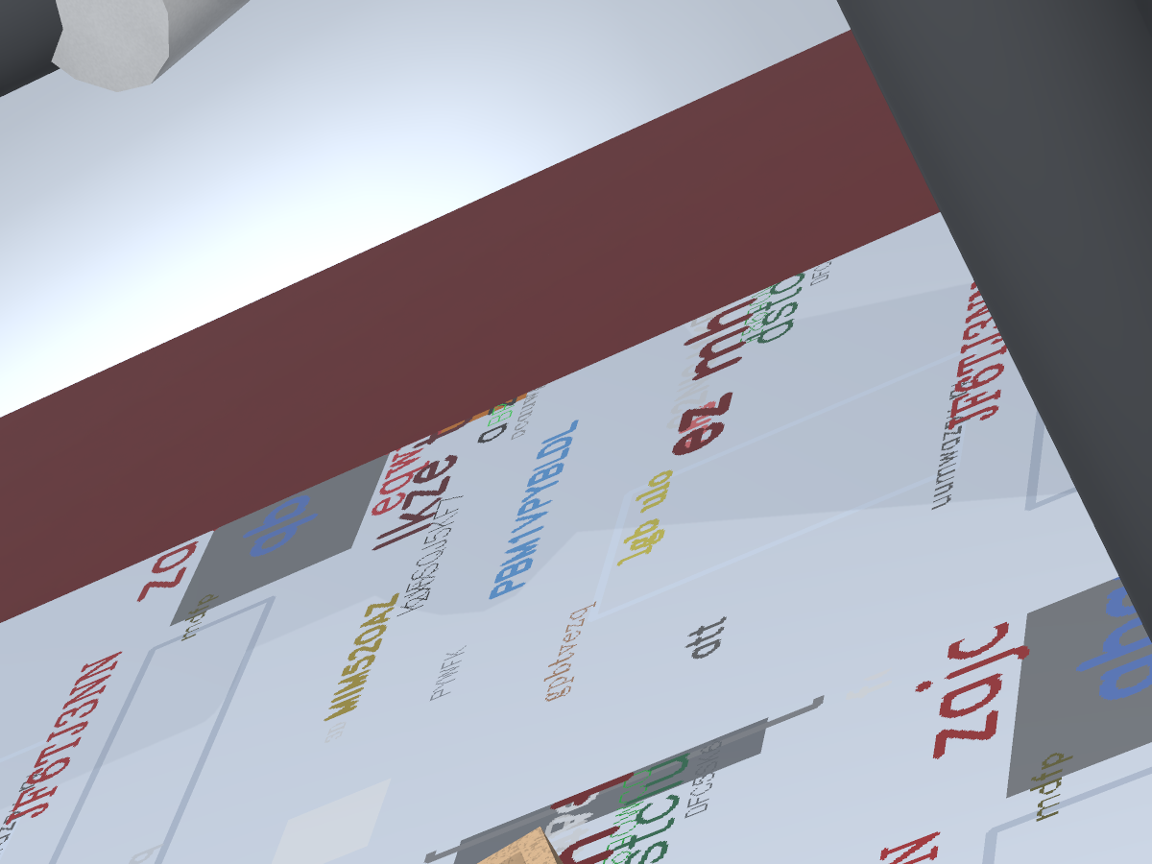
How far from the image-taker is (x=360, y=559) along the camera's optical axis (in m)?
1.534

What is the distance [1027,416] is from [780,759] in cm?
17.3

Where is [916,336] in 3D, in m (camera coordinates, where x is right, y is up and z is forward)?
(0.112, 0.031, 1.450)

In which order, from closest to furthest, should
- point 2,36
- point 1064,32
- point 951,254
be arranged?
point 1064,32, point 2,36, point 951,254

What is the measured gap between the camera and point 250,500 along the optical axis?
4.706m

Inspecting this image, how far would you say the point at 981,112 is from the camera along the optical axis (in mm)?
612

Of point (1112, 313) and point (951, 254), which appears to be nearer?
point (1112, 313)

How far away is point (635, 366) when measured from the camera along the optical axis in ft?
5.122

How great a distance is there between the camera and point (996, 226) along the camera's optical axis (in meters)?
0.622

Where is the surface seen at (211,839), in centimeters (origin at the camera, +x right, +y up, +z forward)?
(-11.4, -12.8, 138.6)

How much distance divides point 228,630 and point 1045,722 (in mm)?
445

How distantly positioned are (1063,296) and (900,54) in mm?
42

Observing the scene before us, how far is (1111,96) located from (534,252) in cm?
433.4

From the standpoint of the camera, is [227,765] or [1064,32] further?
[227,765]

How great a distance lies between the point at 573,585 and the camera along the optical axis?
1.416 meters

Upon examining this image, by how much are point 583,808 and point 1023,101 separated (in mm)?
678

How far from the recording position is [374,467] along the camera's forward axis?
160.9cm

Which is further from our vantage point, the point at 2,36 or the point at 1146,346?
the point at 2,36

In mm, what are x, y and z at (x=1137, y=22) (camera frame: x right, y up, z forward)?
(78, 57, 615)

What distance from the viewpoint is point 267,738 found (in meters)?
1.435

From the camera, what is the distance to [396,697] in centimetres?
141.0

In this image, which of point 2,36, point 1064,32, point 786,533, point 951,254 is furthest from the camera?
point 951,254
